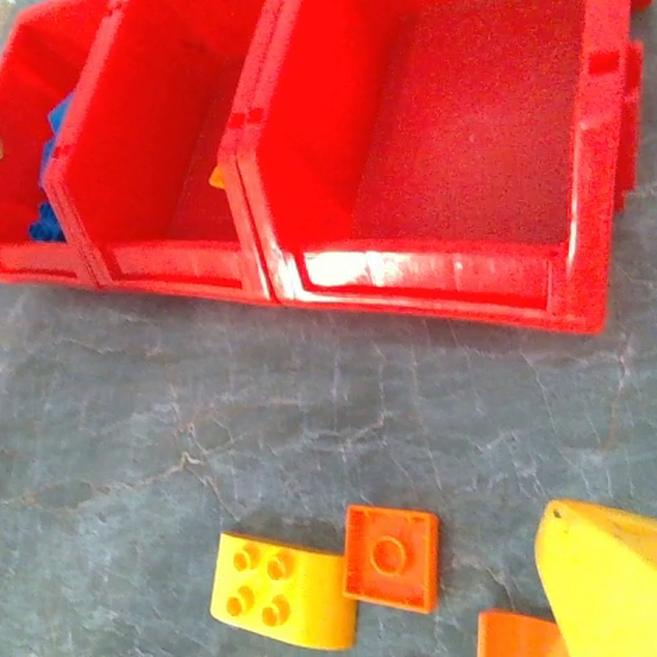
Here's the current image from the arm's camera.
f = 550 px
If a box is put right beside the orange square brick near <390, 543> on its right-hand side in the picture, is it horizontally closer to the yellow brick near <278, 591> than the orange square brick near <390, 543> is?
no
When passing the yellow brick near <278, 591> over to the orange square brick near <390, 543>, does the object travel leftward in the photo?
no
